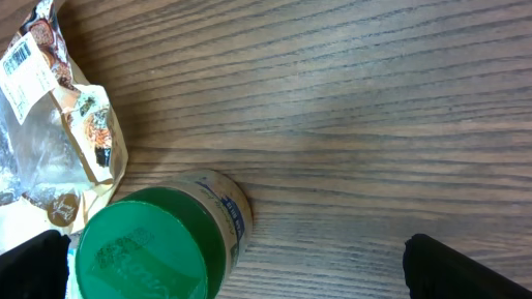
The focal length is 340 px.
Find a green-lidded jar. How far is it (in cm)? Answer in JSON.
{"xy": [163, 241], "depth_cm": 14.3}
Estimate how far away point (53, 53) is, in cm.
21.4
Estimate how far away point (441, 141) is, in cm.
18.9
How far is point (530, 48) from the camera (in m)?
0.176
